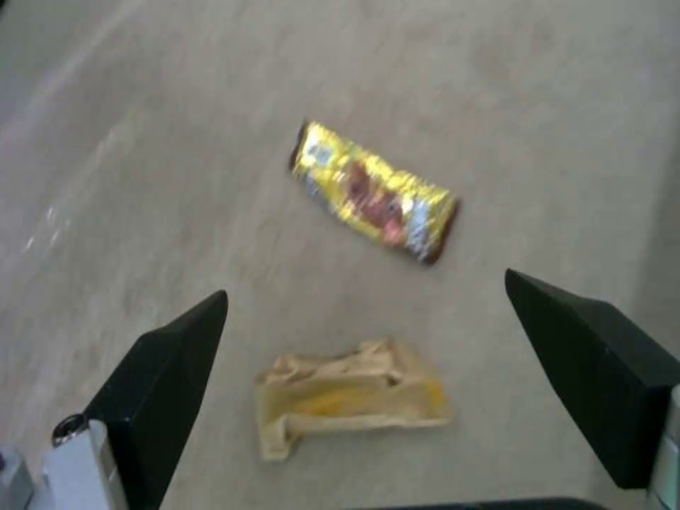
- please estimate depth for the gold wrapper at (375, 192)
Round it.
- 42 centimeters
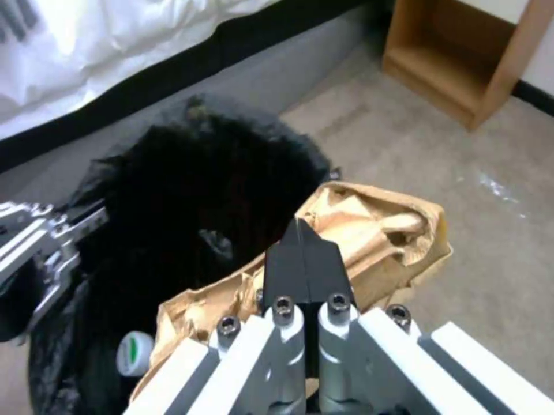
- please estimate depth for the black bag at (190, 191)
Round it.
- 28 centimeters
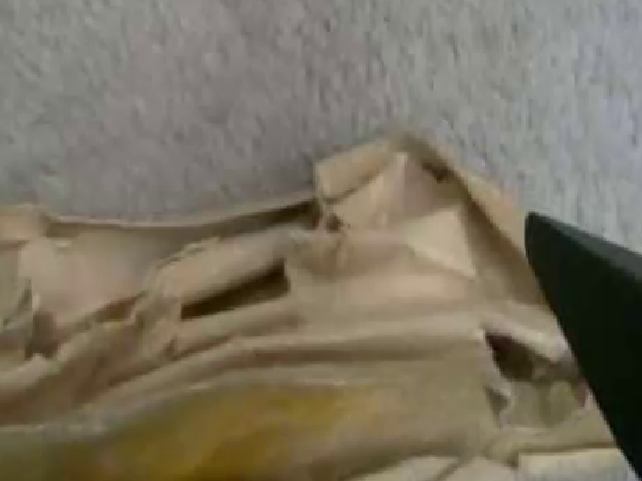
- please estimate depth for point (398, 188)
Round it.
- 18 centimeters
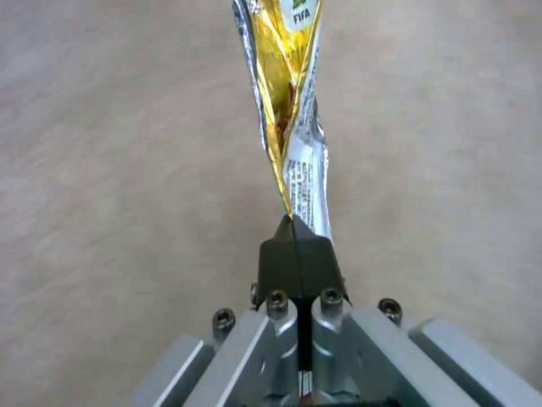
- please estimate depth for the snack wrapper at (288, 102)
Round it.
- 13 centimeters
